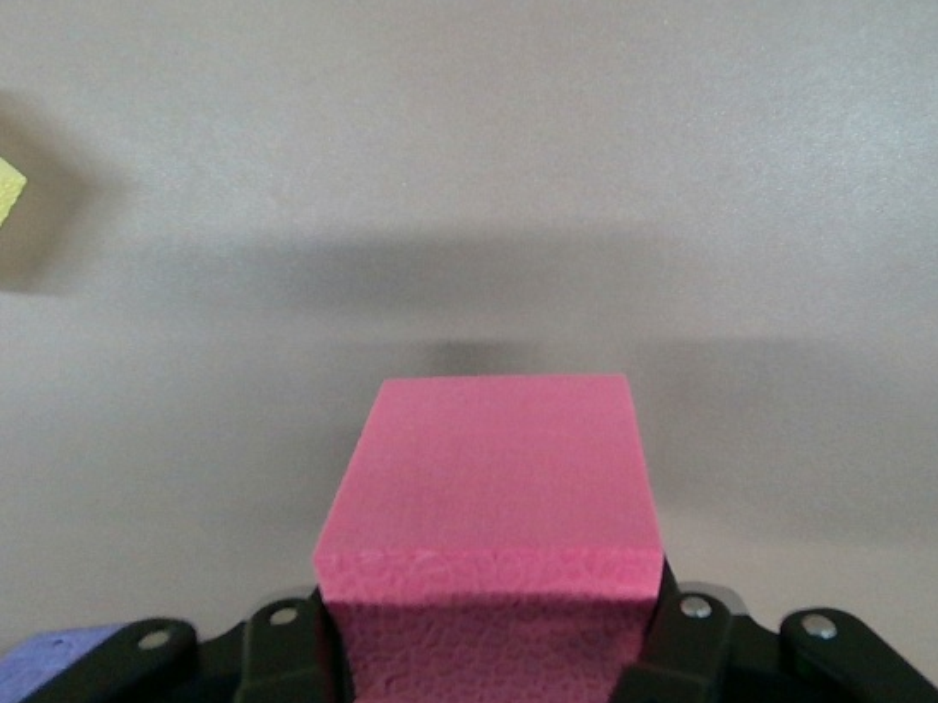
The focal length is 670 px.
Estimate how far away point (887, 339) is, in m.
0.241
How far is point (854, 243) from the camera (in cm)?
23.8
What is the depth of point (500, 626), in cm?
11.0
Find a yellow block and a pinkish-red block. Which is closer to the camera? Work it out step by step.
Yellow block: at (12, 180), depth ≈ 27.1 cm
Pinkish-red block: at (488, 560), depth ≈ 10.6 cm
Comparison: 10.6 < 27.1
Answer: pinkish-red block
